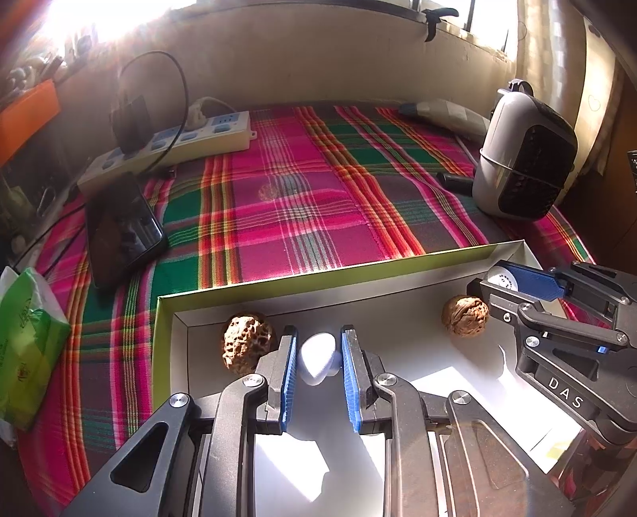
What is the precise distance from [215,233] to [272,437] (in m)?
0.141

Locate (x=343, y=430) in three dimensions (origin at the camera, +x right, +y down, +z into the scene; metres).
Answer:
(0.012, 0.079, 0.102)

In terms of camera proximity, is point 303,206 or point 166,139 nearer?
point 303,206

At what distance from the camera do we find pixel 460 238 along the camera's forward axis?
0.596ft

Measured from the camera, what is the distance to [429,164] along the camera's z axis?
0.250 m

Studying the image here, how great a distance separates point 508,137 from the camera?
133 mm

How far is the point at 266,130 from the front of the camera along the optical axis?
28.0 centimetres

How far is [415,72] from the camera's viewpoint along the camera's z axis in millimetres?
326

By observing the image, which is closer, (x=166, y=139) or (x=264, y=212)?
(x=264, y=212)

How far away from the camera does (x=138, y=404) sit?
0.323ft

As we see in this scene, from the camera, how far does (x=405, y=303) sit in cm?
14.3

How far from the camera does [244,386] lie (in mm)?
74

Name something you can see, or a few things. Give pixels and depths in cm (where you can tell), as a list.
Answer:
- black phone (123,230): 16.1 cm
- green tissue pack (28,350)
- power strip (190,148): 22.4 cm
- rough brown walnut (246,344): 9.9 cm
- smoother walnut (464,315): 11.6 cm

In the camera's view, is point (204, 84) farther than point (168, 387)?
Yes

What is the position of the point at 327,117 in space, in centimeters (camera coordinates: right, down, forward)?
(1.4, -22.6, 31.3)

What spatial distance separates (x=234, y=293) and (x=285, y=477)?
0.314 feet

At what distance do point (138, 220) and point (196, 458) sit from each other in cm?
19.2

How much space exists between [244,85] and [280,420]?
0.433 meters
